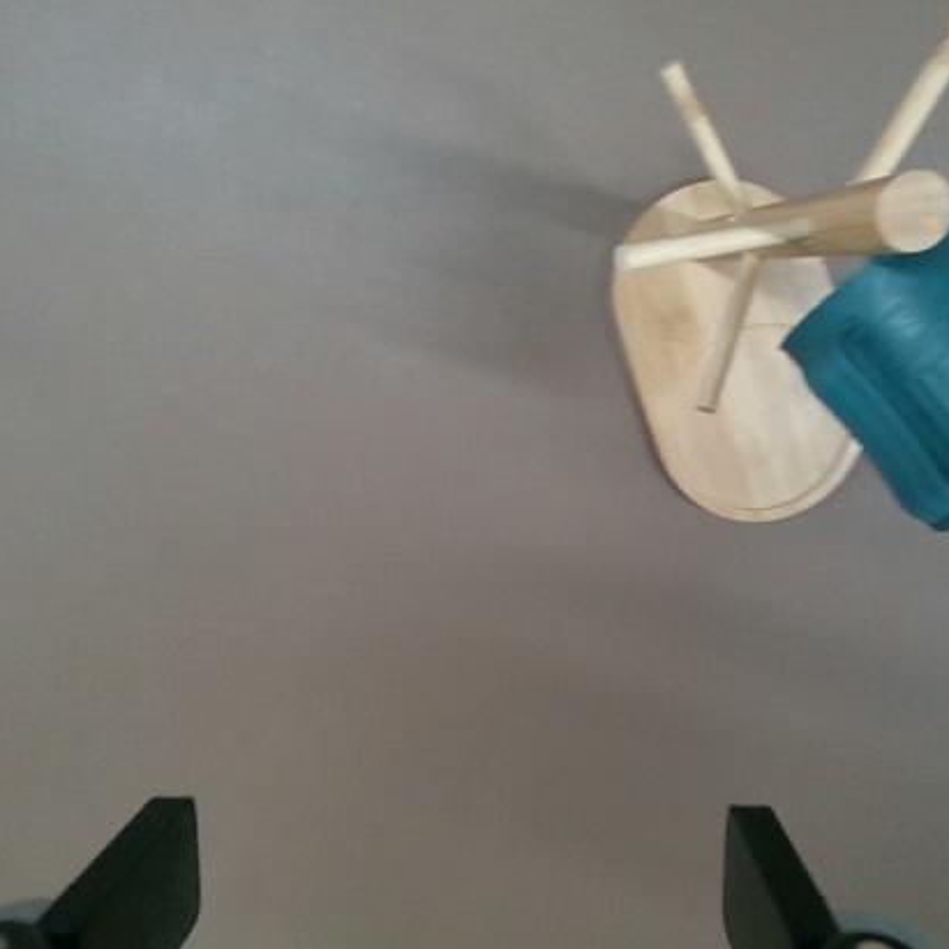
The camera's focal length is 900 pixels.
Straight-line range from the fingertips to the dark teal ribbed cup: 23.8 centimeters.
